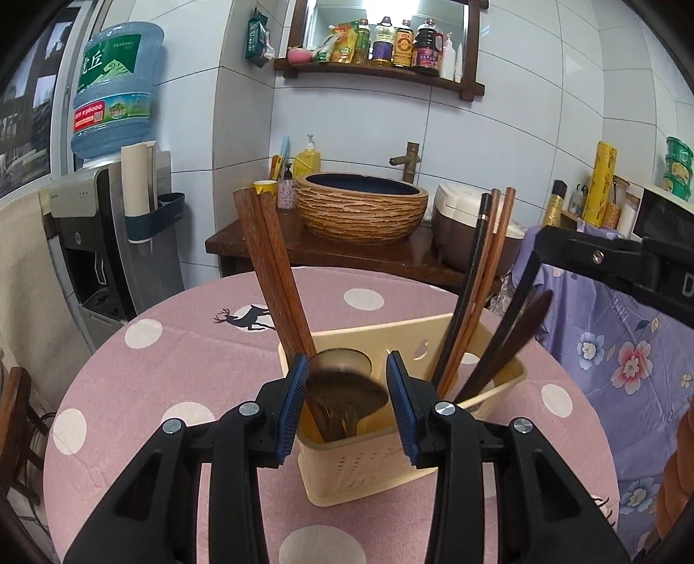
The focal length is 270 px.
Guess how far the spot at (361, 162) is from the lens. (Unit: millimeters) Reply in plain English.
The spot at (361, 162) is at a depth of 925mm.
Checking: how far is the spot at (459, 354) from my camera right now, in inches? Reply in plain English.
The depth of the spot at (459, 354) is 7.2in.
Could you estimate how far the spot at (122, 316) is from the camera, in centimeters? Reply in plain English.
The spot at (122, 316) sits 53.1cm from the camera.
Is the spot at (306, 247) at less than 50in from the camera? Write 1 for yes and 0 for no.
1
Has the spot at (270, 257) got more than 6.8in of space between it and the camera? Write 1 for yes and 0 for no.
0
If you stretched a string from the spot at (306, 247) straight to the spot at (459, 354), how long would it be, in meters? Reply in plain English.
Measured in 3D, the distance from the spot at (306, 247) to the spot at (459, 354) is 0.521m.
